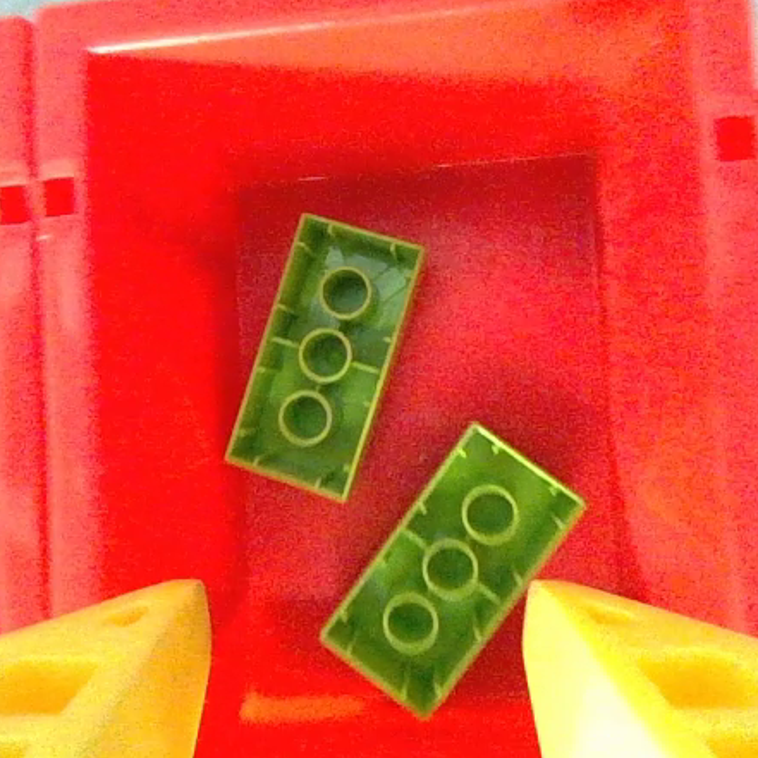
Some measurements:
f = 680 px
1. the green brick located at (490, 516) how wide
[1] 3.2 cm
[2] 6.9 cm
[1]
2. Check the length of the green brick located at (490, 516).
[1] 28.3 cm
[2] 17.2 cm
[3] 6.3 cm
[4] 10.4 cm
[3]
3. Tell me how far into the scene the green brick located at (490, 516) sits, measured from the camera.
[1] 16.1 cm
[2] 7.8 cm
[1]
